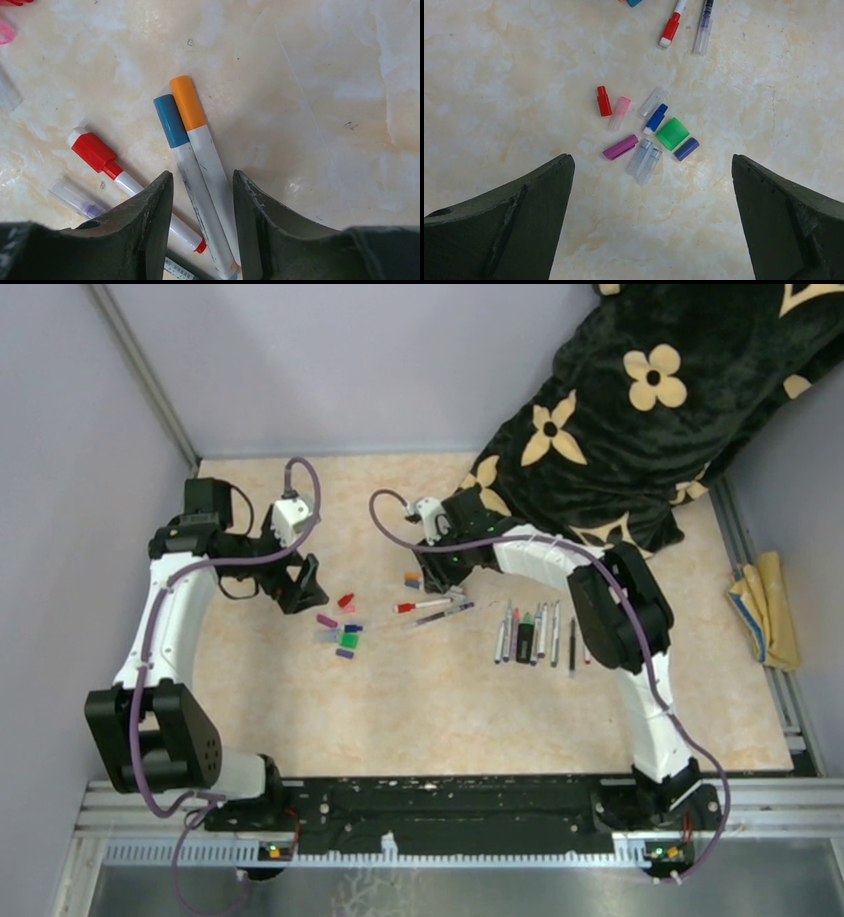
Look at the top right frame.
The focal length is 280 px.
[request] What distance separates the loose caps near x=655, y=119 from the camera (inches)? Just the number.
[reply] 12.2
